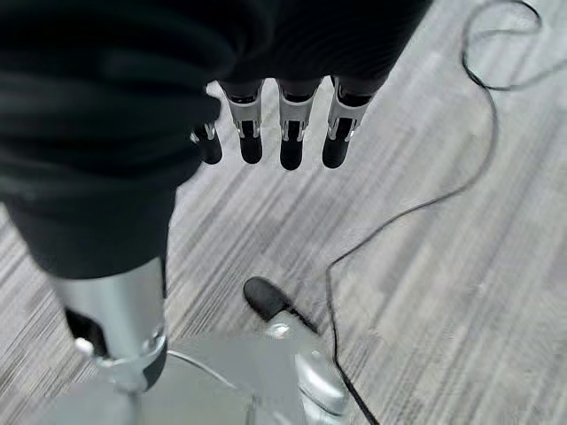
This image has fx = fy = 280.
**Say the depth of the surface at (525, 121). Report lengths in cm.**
69.7

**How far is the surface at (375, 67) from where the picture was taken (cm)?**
9.3

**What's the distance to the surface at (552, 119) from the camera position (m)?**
0.694

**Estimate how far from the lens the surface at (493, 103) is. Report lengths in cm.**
71.9

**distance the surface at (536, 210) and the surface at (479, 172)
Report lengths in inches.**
5.7

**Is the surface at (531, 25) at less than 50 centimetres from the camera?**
No.

